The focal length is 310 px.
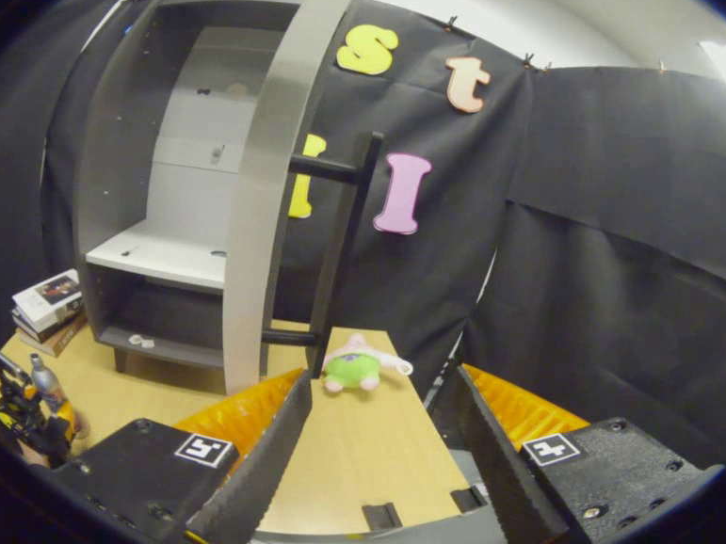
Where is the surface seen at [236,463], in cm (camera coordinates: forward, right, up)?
(7.0, -4.0, -6.8)

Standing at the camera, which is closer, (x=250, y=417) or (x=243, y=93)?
(x=250, y=417)

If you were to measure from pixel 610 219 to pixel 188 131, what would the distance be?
1.09 metres

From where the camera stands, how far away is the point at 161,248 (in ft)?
1.48

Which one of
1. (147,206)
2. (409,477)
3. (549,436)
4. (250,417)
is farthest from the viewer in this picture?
(147,206)

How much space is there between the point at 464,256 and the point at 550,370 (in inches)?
22.45

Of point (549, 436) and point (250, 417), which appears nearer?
point (549, 436)

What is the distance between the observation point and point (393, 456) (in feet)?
1.47

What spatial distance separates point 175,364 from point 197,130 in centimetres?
55.7

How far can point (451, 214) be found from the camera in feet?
3.38

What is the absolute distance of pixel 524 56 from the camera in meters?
0.81

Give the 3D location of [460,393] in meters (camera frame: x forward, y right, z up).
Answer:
(0.129, 0.046, -0.067)

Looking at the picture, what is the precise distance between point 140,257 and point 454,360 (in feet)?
4.28

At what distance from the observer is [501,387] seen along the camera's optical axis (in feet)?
0.38

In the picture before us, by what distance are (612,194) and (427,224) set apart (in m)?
0.64

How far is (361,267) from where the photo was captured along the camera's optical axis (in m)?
1.05

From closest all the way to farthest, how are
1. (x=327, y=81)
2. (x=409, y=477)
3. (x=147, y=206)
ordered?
1. (x=409, y=477)
2. (x=147, y=206)
3. (x=327, y=81)

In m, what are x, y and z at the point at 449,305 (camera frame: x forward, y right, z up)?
(1.184, 0.349, -0.156)

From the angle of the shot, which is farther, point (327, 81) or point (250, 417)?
point (327, 81)

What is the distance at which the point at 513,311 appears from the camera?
98.7 cm

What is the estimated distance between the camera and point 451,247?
107.4 centimetres

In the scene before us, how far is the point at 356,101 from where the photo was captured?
0.81 metres

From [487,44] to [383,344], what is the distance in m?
1.31
